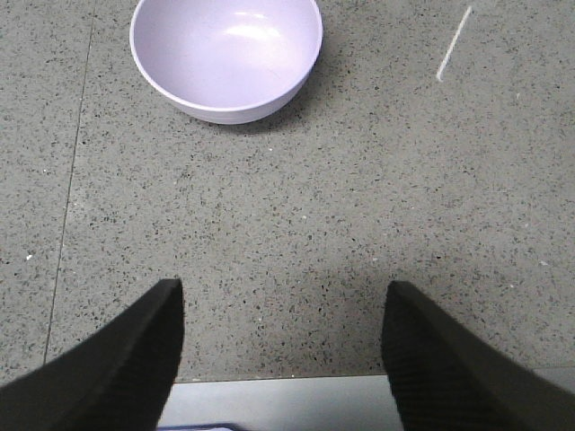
In your own frame, how far and which ways do you need to move to touch the bowl located at 228,60? left 0.045 metres, up 0.048 metres, forward 0.274 metres
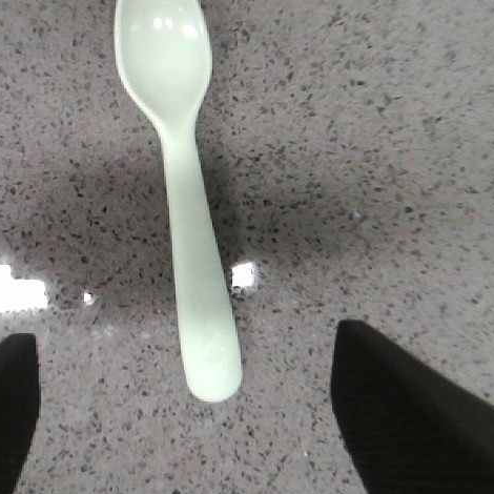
In your own frame, how far and which ways do you need to move to touch the spoon located at 161,39? left 0.007 metres, up 0.067 metres, forward 0.086 metres
